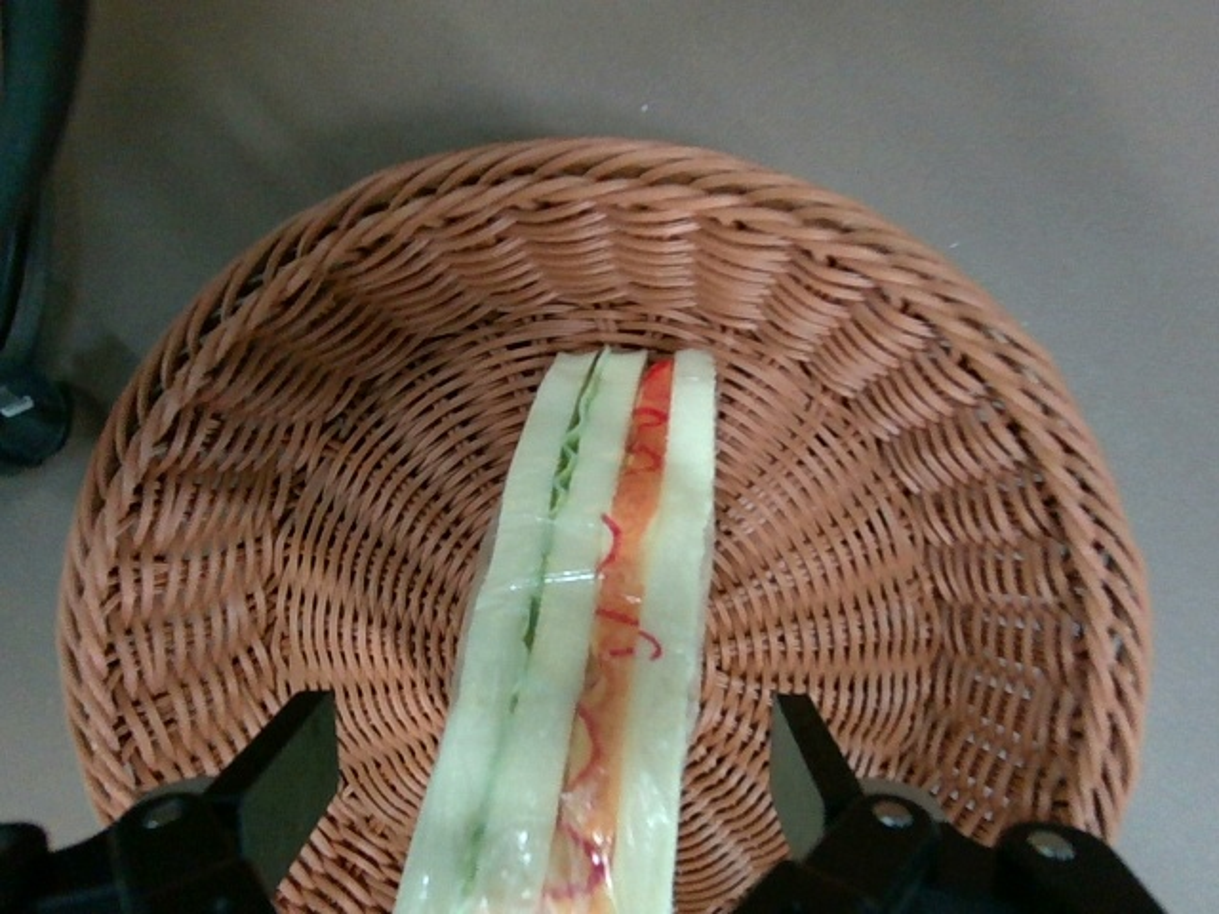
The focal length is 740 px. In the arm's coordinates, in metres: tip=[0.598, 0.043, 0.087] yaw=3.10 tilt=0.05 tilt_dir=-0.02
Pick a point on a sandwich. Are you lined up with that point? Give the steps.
Sandwich: pixel (591, 631)
Spot straight below the gripper: (559, 703)
Error right in the picture ~ 0.007 m
Error up in the picture ~ 0.018 m
Picture right, in the arm's axes = (cos(yaw), sin(yaw)) = (cos(3.10), sin(3.10)) = (-0.999, 0.042)
Picture up, in the arm's axes = (-sin(yaw), cos(yaw)) = (-0.042, -0.999)
Move = error right * picture right + error up * picture up = 0.007 * (-0.999, 0.042) + 0.018 * (-0.042, -0.999) = (-0.008, -0.018) m
Goal = tip + move = (0.598, 0.043) + (-0.008, -0.018) = (0.590, 0.025) m
Distance to move = sqrt((-0.008)**2 + (-0.018)**2) = 0.01970 m
Lined up (within 0.02 m)? 0.01970 < 0.02, so yes
